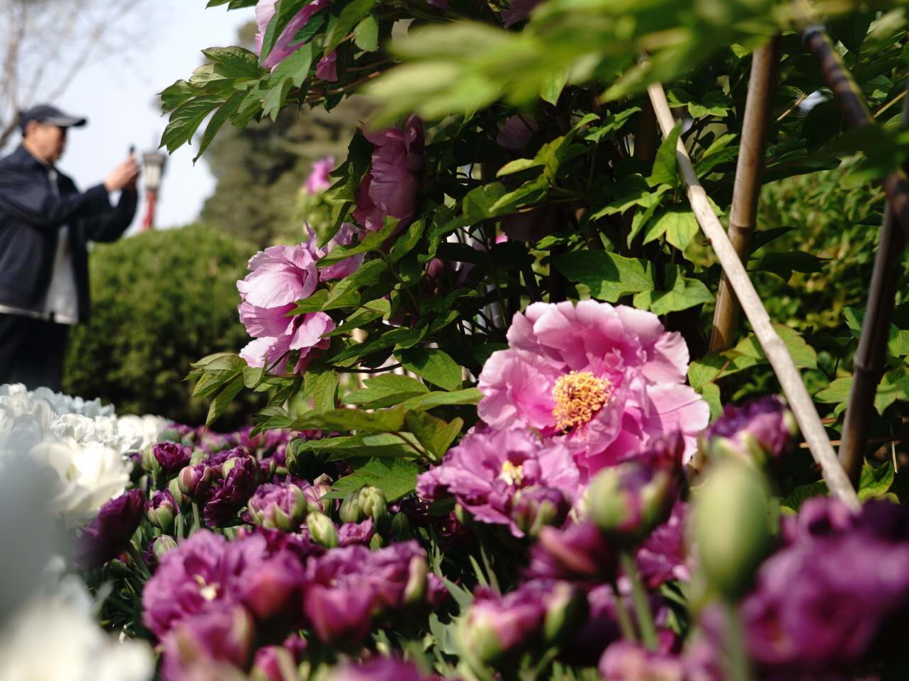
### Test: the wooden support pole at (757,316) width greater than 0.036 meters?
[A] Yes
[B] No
B

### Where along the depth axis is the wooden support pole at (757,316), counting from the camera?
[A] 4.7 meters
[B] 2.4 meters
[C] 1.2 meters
C

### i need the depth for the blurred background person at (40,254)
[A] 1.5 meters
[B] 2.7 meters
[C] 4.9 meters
C

